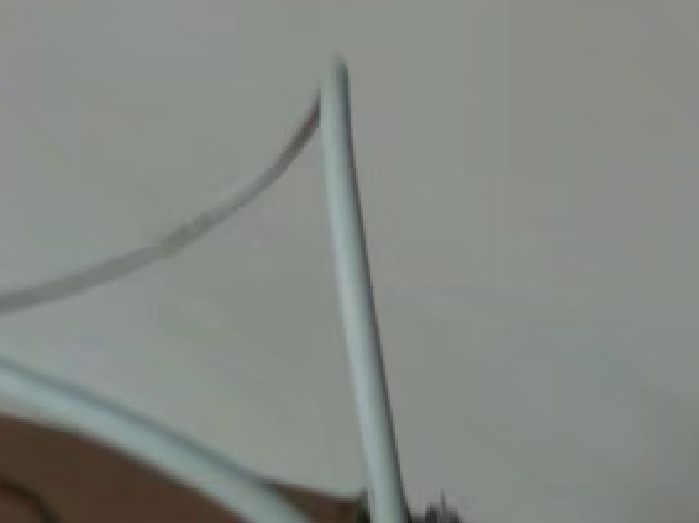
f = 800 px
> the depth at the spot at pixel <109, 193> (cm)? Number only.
43.9
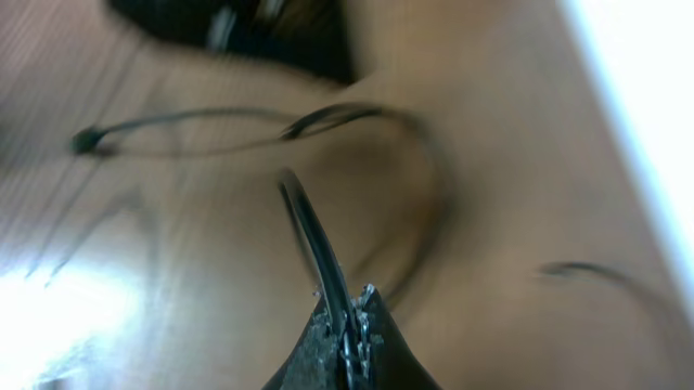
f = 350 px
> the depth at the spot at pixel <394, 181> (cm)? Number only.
35.0
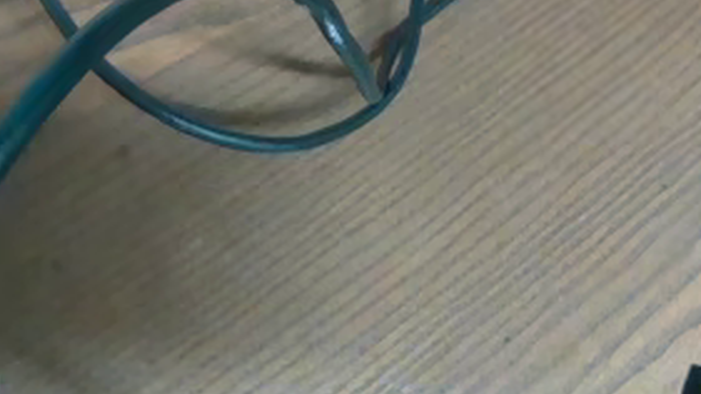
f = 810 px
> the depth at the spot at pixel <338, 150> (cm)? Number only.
26.4
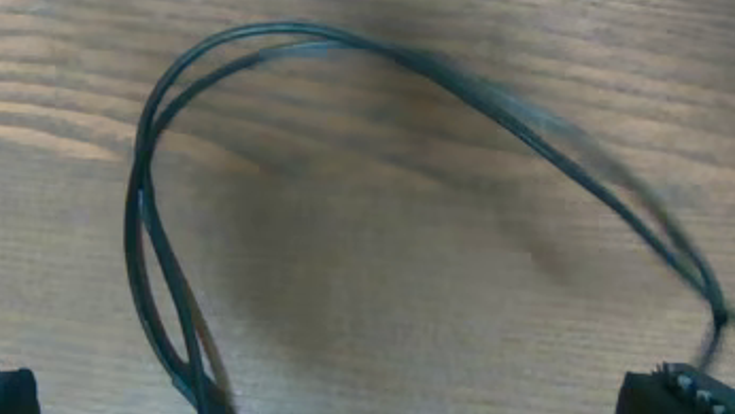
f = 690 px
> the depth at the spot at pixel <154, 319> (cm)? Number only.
26.8
